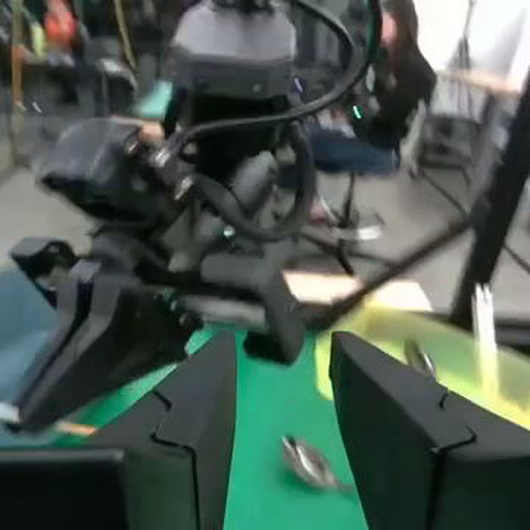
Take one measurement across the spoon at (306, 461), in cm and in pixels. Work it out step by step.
Actual size ≈ 7.1 cm
Edges: (283, 438), (334, 489)
Apparent size = √((334 − 283)² + (489 − 438)²) = 72 px
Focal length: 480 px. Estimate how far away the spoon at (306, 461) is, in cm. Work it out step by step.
Depth = focal length × actual size ÷ apparent size = 480 × 7.1 ÷ 72 = 47.3 cm
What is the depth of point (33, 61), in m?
3.459
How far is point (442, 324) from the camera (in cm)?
66.9
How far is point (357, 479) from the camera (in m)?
0.089
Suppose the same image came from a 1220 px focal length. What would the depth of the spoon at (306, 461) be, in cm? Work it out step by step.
Depth = focal length × actual size ÷ apparent size = 1220 × 7.1 ÷ 72 = 120.3 cm
